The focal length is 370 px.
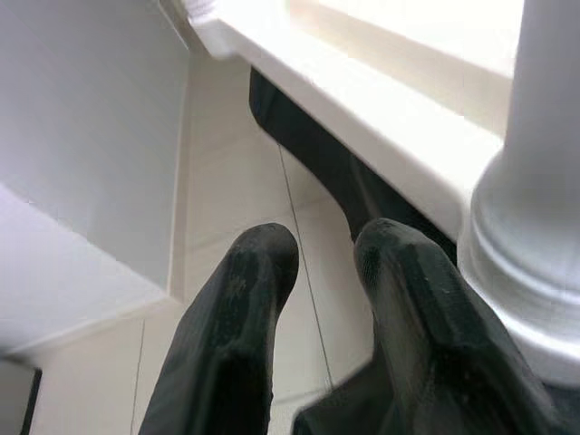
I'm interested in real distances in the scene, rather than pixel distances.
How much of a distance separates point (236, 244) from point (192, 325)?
2.3 centimetres

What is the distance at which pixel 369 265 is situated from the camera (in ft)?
0.292

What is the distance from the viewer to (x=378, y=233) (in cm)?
8.8

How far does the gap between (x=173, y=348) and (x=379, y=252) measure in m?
0.047

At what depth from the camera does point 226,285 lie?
0.068 meters

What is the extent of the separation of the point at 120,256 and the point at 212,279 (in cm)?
87.1

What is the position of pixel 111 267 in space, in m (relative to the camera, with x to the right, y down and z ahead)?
(-0.429, 0.128, 0.863)

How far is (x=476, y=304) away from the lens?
0.061 meters

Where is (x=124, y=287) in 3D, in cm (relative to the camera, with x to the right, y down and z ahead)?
(-41.6, 18.4, 90.6)

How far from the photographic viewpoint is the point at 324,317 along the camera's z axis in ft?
2.757

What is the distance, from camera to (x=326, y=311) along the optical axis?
0.845 metres

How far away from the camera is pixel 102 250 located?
2.708 ft

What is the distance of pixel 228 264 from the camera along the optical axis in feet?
0.242

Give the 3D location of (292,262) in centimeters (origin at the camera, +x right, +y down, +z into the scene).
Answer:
(0.0, 1.2, 9.4)

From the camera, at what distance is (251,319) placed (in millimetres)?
63
